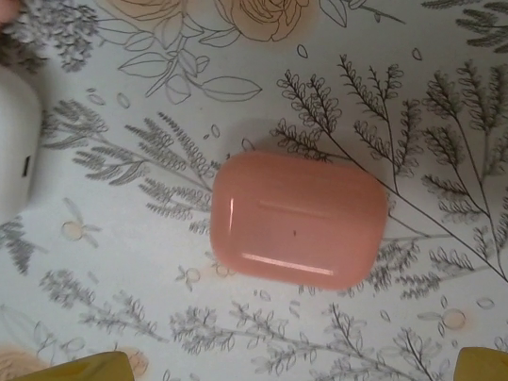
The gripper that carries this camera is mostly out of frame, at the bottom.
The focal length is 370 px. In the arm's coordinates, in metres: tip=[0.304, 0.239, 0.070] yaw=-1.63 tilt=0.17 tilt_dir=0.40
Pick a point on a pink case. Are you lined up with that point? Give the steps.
Pink case: pixel (298, 221)
Going straight down, the gripper lands at: (300, 293)
Gap right in the image ≈ 0.000 m
Gap up in the image ≈ 0.029 m
Image right, in the arm's axes = (cos(yaw), sin(yaw)) = (cos(-1.63), sin(-1.63)) = (-0.059, -0.998)
Image up, in the arm's axes = (-sin(yaw), cos(yaw)) = (0.998, -0.059)
Move = gap right · image right + gap up · image up = 0.000 · (-0.059, -0.998) + 0.029 · (0.998, -0.059) = (0.029, -0.002) m
Goal = tip + move = (0.304, 0.239) + (0.029, -0.002) = (0.333, 0.237) m
Length of the move = √(0.029² + (-0.002)²) = 0.029 m
Lined up (within 0.02 m)? 0.029 ≥ 0.02, so no
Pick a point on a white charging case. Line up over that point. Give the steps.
White charging case: pixel (13, 107)
Going straight down, the gripper lands at: (300, 293)
Gap right in the image ≈ -0.094 m
Gap up in the image ≈ 0.066 m
Image right, in the arm's axes = (cos(yaw), sin(yaw)) = (cos(-1.63), sin(-1.63)) = (-0.059, -0.998)
Image up, in the arm's axes = (-sin(yaw), cos(yaw)) = (0.998, -0.059)
Move = gap right · image right + gap up · image up = -0.094 · (-0.059, -0.998) + 0.066 · (0.998, -0.059) = (0.071, 0.090) m
Goal = tip + move = (0.304, 0.239) + (0.071, 0.090) = (0.375, 0.329) m
Length of the move = √(0.071² + 0.090²) = 0.115 m
Already lined up (within 0.02 m)? 0.115 ≥ 0.02, so no
